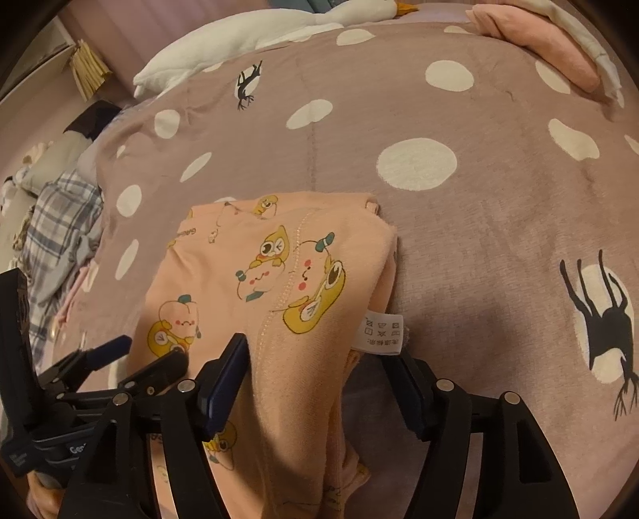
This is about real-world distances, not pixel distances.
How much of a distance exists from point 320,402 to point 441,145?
0.204m

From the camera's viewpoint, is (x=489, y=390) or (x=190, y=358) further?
(x=190, y=358)

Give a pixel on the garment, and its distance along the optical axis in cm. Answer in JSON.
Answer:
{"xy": [279, 304], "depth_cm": 10.1}

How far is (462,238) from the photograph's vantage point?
0.124 m

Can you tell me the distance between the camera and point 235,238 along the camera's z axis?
160 millimetres

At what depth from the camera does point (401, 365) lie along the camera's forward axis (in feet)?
0.281

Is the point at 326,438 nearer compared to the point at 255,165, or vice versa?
the point at 326,438

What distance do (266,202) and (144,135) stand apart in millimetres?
462

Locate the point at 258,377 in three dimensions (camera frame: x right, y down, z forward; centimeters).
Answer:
(-2.3, 3.9, 8.5)

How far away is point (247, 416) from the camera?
0.293 feet

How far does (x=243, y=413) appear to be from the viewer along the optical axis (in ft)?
0.299

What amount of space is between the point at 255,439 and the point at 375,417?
0.054 meters

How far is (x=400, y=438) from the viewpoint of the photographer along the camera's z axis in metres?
0.087

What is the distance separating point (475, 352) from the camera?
9.3 centimetres

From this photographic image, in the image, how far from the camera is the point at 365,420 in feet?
0.319

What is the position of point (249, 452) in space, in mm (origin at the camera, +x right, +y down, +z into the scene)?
(-30, 77, 83)

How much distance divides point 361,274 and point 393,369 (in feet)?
0.132

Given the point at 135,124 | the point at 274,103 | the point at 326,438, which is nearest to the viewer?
the point at 326,438
